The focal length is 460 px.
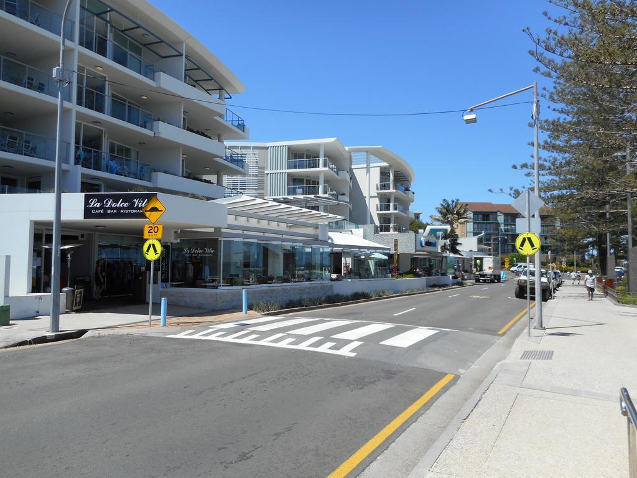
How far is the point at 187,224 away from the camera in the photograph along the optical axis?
712 inches

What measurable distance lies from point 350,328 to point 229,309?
6.99 meters

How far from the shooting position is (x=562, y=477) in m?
4.08

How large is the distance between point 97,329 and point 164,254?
25.0 feet

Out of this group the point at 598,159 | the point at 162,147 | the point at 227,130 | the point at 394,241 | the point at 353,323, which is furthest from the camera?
the point at 394,241

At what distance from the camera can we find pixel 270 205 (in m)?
22.4

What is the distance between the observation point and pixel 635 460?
2986mm

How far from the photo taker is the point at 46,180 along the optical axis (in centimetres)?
2389

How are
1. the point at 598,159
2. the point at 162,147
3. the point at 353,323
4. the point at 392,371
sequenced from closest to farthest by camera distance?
the point at 392,371
the point at 353,323
the point at 598,159
the point at 162,147

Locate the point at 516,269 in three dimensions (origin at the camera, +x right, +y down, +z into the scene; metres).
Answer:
(26.90, 4.11, 62.00)

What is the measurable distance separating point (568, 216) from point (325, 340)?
26348 mm

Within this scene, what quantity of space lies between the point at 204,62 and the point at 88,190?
14.3 metres

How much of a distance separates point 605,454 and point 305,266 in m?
20.7

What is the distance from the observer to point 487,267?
71250mm

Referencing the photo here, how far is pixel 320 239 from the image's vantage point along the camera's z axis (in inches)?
1083

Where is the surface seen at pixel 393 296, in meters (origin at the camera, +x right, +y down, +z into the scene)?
(4.88, 3.75, 29.66)

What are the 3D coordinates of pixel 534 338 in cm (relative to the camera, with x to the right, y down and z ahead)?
(570, 262, 1200)

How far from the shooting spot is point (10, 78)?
21281 mm

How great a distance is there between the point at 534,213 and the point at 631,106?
27.4 feet

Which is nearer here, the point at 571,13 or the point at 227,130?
the point at 571,13

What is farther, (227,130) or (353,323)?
(227,130)

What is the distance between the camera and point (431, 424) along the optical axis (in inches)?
228

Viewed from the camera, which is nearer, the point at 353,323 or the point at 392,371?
the point at 392,371
